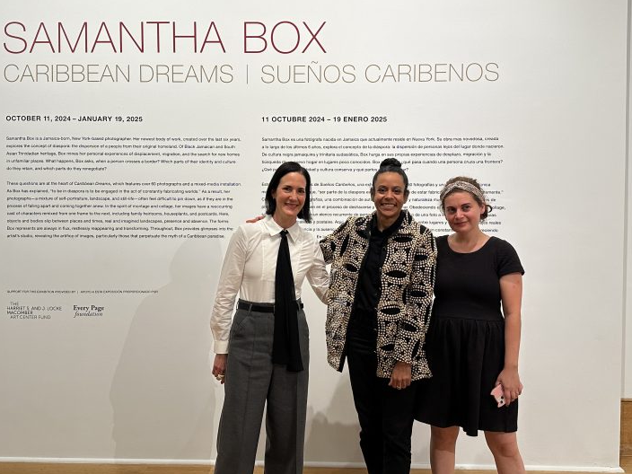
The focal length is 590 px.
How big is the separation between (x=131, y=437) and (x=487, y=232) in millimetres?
2466

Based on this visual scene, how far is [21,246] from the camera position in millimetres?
3510

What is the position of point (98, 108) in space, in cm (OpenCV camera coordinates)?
(-131, -78, 346)

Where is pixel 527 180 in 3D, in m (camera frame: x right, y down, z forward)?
(1.24, -0.33, 3.49)

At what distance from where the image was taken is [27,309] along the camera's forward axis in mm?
3527

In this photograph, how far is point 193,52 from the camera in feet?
11.3

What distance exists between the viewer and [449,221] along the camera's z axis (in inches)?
99.8

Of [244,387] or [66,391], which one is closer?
[244,387]

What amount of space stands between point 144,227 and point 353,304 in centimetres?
156

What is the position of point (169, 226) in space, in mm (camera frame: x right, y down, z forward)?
(-881, -63, 3496)

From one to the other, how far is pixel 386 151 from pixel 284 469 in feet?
6.00

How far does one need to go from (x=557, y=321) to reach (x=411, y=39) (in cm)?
187

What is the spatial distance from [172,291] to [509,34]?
251 centimetres

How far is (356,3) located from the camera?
3.42 m

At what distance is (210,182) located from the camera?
3.47 meters

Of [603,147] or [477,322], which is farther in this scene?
[603,147]

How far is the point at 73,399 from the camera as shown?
11.7 feet

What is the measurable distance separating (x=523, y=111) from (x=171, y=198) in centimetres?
214

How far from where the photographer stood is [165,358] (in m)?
3.55

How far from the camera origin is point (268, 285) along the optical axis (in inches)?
101

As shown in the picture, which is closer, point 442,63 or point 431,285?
point 431,285
